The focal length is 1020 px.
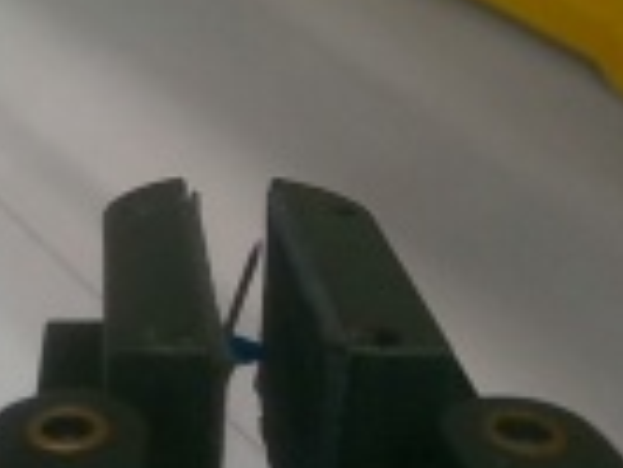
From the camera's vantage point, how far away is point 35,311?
0.763ft

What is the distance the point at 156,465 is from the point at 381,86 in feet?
0.66

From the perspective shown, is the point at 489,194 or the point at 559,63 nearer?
the point at 489,194

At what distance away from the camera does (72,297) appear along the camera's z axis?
0.768ft

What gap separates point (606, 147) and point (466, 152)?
32 millimetres

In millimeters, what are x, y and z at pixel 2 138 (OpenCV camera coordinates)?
(-83, -26, 264)

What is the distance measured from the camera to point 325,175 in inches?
9.98

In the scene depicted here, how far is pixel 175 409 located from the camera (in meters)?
0.08

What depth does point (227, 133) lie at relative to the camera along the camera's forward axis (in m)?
0.26

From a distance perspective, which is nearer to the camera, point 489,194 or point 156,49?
point 489,194

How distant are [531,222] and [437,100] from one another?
0.139 feet

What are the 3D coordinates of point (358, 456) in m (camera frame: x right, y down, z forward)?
(0.003, 0.017, 0.079)

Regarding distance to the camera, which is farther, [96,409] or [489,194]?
[489,194]

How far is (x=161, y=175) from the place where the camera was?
25.5 cm

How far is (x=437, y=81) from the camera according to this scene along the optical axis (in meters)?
0.27

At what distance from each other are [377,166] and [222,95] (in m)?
0.05

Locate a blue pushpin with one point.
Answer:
(245, 348)

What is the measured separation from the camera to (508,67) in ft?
0.89
